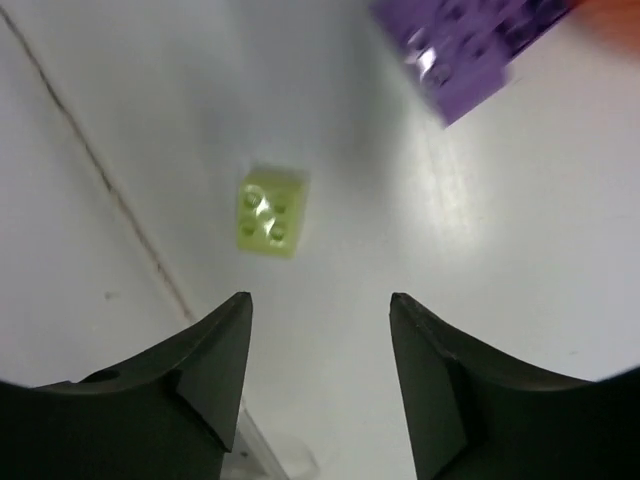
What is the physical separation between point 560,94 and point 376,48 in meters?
0.09

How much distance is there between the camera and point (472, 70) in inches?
6.10

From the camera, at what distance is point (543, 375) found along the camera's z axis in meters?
0.07

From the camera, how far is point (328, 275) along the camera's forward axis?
0.24 m

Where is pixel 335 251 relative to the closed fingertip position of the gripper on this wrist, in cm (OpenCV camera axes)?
(0.8, -1.8, 8.8)

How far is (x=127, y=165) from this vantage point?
8.85 inches

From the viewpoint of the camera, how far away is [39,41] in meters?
0.20

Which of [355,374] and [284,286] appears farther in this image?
[355,374]

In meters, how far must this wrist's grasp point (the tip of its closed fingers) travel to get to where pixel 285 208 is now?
0.07

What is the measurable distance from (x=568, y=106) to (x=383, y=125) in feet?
0.30

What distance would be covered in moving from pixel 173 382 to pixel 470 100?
153 millimetres

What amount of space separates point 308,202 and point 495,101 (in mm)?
110

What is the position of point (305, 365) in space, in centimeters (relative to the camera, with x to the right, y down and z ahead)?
(-1.5, 8.5, 27.8)

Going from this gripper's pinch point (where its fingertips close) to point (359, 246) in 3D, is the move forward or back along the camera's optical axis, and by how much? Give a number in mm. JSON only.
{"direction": "forward", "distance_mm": 85}

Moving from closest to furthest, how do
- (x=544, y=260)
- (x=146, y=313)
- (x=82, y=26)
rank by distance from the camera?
1. (x=82, y=26)
2. (x=544, y=260)
3. (x=146, y=313)

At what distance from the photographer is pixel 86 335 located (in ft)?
0.92

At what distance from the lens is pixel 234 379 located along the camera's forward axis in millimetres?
120

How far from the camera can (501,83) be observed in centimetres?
16.3

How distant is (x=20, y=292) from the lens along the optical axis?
267 mm

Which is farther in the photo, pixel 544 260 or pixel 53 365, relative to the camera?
pixel 53 365

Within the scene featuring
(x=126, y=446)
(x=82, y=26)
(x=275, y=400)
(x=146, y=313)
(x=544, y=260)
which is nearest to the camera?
(x=126, y=446)

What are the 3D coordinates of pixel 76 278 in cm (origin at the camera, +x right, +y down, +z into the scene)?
(-16.6, 2.2, 25.7)

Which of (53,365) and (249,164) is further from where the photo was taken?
(53,365)

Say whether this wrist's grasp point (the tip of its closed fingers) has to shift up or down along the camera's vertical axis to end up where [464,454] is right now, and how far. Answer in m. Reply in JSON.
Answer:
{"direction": "down", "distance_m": 0.018}

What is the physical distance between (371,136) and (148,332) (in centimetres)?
20.0

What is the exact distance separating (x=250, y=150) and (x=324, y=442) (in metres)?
0.23

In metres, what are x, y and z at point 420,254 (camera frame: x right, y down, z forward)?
(0.055, 0.006, 0.233)
